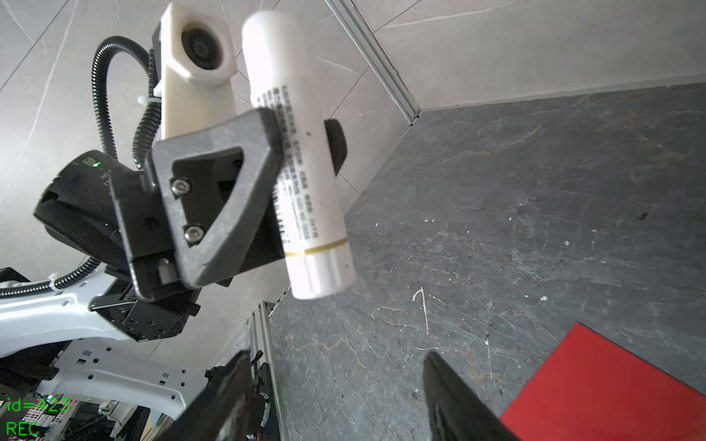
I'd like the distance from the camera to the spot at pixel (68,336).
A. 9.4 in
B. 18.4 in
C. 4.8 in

A

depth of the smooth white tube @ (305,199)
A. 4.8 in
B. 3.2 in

B

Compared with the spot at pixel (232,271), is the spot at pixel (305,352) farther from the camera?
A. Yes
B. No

A

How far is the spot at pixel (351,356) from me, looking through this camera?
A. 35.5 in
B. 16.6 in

B

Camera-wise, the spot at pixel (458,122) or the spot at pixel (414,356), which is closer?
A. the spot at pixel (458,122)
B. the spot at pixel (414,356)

B

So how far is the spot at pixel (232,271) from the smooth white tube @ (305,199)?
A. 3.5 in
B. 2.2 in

B

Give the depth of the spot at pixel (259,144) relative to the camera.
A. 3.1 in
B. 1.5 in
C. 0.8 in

A

